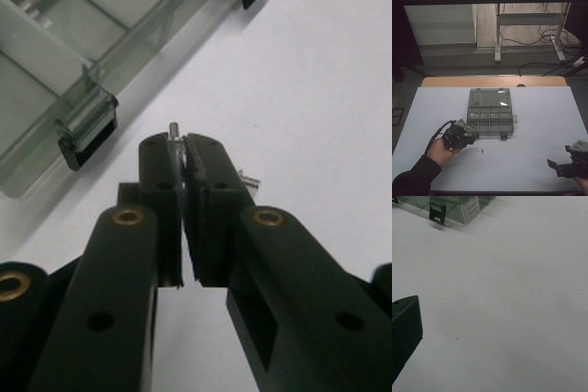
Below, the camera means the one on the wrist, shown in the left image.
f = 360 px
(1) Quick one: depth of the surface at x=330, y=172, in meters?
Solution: 0.176 m
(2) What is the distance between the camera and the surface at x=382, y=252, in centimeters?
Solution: 17.2 cm
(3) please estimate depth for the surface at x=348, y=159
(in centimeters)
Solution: 18.1 cm
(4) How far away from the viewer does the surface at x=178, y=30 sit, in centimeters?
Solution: 16.9 cm
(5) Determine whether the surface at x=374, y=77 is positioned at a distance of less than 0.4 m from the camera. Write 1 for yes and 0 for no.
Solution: 1
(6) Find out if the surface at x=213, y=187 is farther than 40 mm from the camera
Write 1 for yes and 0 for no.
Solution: 1
